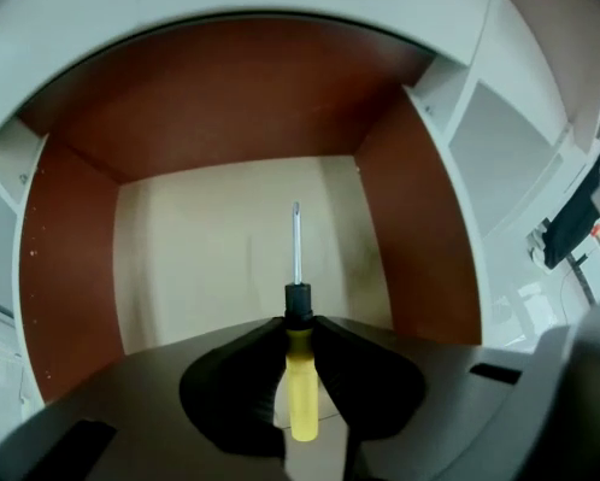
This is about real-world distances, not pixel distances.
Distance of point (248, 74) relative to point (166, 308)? 191 mm
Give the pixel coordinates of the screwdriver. (303, 393)
